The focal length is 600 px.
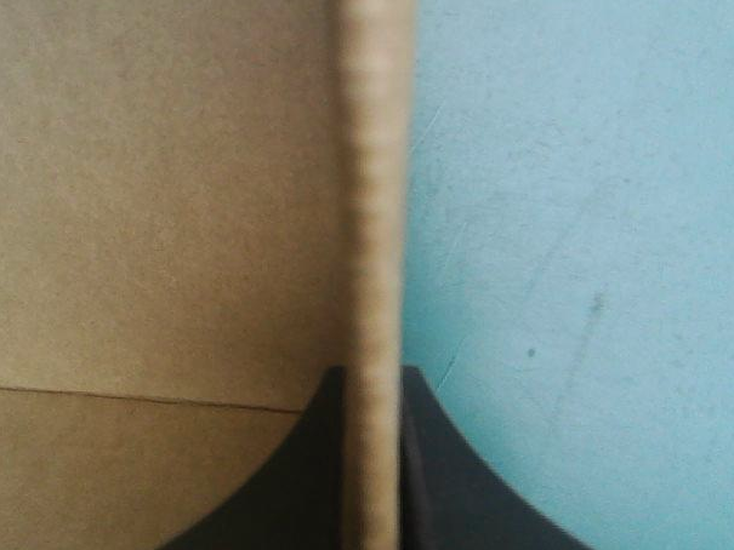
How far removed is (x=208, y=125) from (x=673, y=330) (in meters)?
0.227

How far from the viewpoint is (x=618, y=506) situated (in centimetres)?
28.6

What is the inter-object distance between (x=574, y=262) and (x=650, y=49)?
0.344ft

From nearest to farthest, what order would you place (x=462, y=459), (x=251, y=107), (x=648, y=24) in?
(x=462, y=459) → (x=251, y=107) → (x=648, y=24)

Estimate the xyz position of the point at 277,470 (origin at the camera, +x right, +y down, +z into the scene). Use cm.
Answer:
(-1.2, 2.6, 8.3)

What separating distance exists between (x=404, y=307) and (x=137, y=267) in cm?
13.0

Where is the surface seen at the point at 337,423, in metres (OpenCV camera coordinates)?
(-0.005, 0.023, 0.095)

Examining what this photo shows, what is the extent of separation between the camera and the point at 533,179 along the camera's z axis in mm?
282

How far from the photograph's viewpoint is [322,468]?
83 millimetres

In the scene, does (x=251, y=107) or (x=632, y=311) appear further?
(x=632, y=311)

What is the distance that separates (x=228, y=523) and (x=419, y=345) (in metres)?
0.222

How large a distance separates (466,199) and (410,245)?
0.034 metres

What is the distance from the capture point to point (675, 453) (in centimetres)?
28.4

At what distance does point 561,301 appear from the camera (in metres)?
0.284

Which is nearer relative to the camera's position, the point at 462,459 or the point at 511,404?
the point at 462,459

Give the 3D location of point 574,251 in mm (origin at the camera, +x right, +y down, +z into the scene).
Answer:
(97, -11, 283)

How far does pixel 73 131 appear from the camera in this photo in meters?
0.181

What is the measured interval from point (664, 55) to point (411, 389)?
0.245 metres

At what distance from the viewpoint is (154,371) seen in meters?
0.211

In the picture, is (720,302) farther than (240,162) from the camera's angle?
Yes

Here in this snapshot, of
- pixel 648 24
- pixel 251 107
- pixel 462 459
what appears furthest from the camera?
pixel 648 24

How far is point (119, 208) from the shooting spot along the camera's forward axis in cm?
19.0

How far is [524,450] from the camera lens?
0.287 meters
